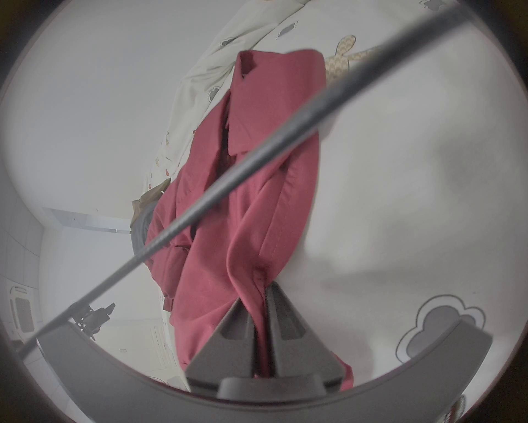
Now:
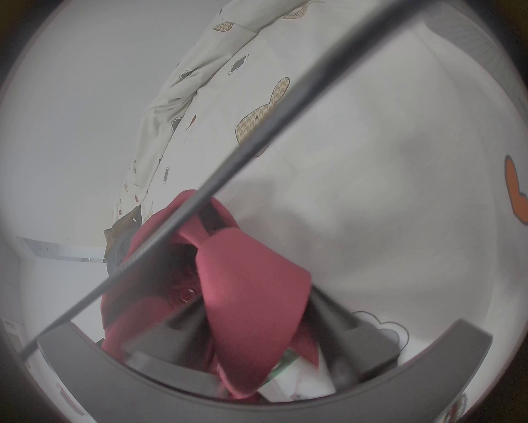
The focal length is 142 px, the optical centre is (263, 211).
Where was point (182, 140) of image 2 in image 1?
hidden
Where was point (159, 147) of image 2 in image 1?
[194, 117]
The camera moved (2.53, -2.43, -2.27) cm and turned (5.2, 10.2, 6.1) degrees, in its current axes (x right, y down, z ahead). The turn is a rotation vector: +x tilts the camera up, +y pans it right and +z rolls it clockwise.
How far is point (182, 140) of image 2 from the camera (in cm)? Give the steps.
In image 1: hidden, so can't triangulate
Estimated depth ≈ 25.7 cm
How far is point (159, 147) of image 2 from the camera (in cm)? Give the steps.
In image 1: (194, 117)
Lens distortion: too large to triangulate
Estimated depth ≈ 35.7 cm
